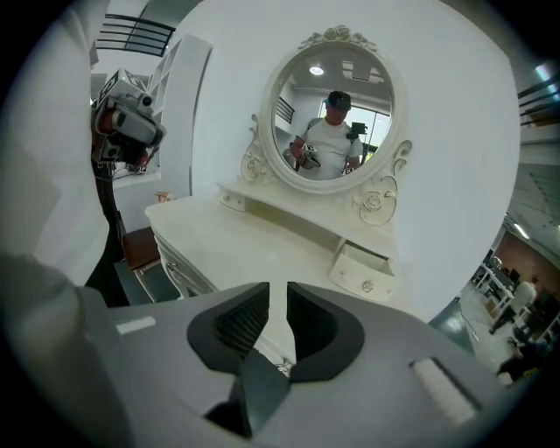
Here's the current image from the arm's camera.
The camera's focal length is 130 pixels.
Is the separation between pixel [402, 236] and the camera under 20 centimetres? No
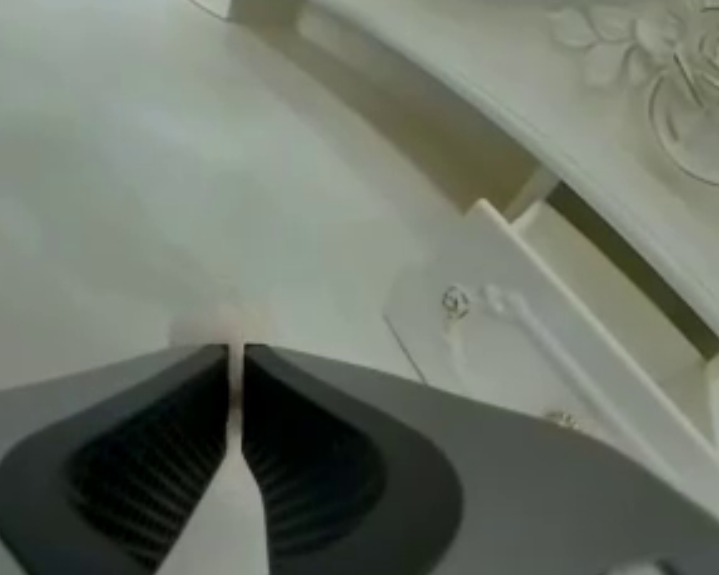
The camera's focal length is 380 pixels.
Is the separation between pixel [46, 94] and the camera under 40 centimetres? Yes
